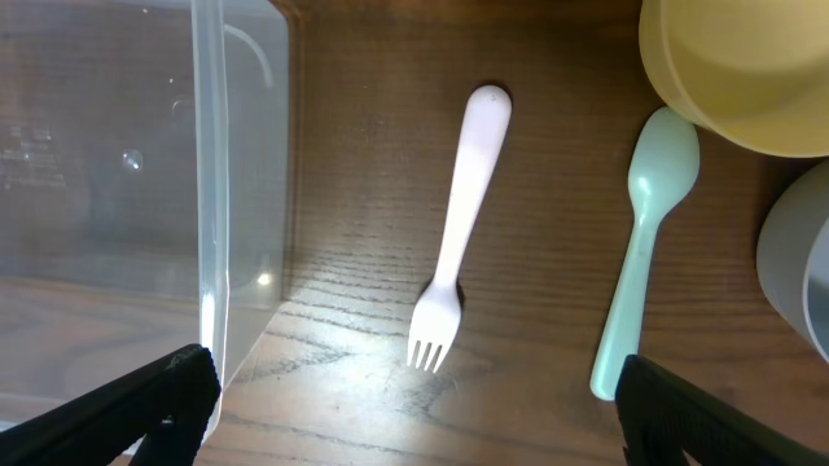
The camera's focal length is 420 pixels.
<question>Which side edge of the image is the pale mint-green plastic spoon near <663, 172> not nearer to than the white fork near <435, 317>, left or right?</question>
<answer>Left</answer>
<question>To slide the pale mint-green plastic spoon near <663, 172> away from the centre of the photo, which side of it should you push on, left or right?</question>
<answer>Left</answer>
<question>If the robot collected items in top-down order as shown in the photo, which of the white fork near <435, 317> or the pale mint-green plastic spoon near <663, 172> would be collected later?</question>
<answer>The white fork</answer>
